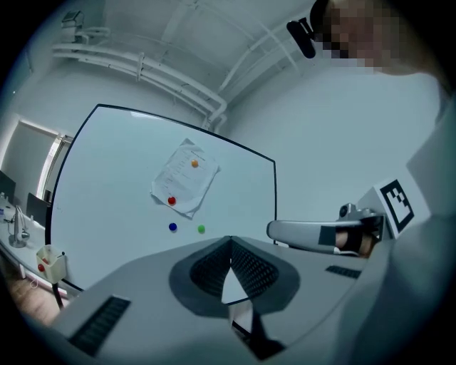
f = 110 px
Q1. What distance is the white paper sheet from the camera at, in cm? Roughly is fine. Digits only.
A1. 44

